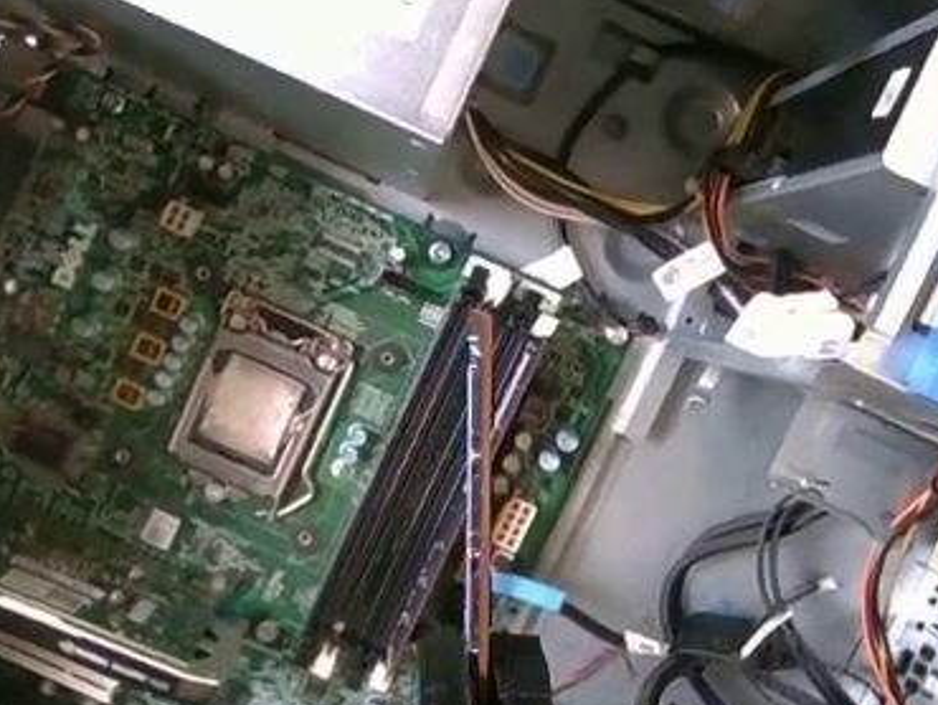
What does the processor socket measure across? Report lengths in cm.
Approximately 5 centimetres

